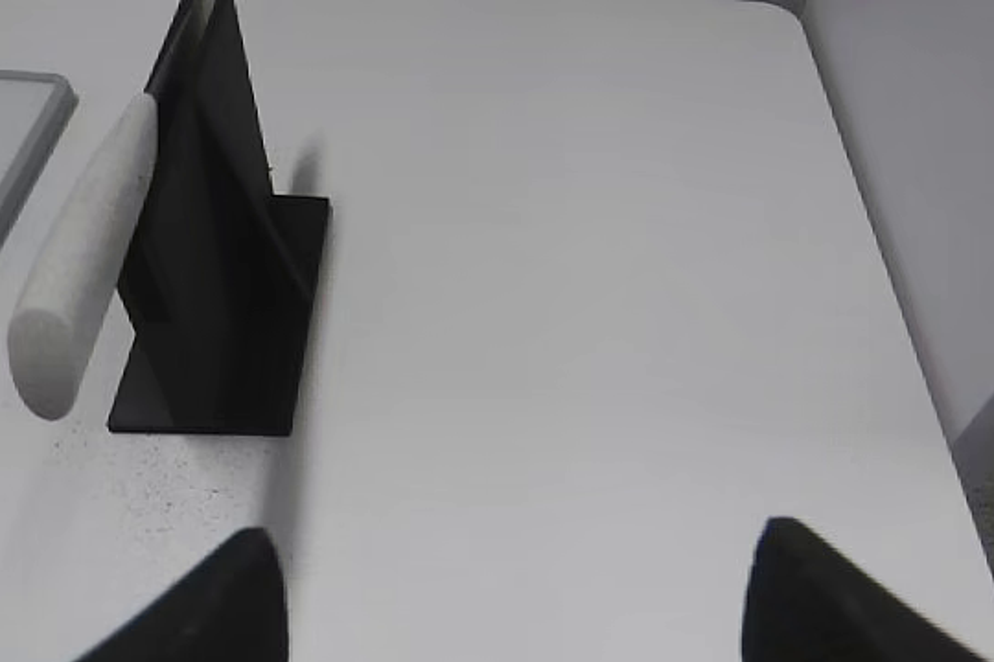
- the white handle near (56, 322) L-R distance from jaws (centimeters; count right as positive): -12.4
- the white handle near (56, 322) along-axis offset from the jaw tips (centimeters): 13.9
